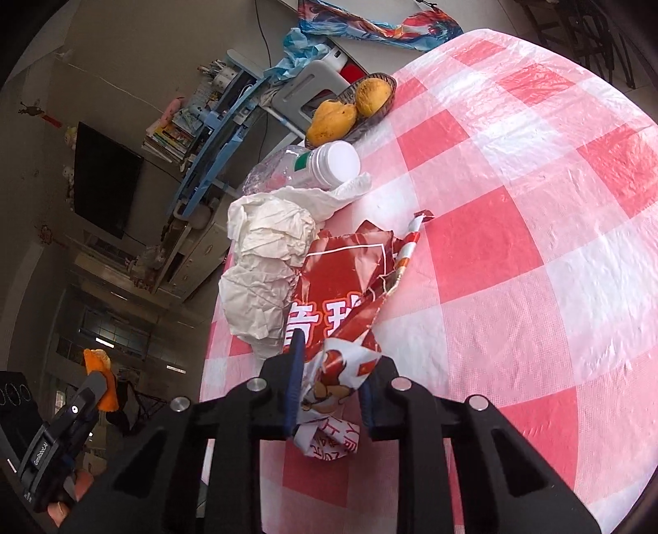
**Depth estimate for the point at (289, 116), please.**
around 1.001 m

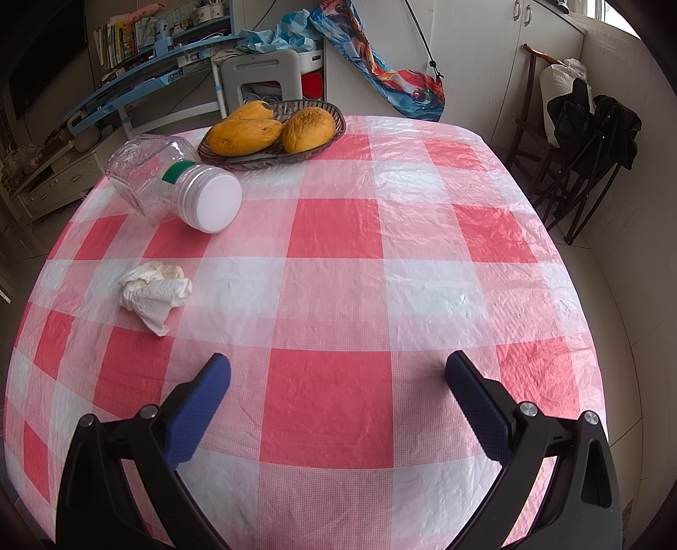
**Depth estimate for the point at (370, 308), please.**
around 0.127 m

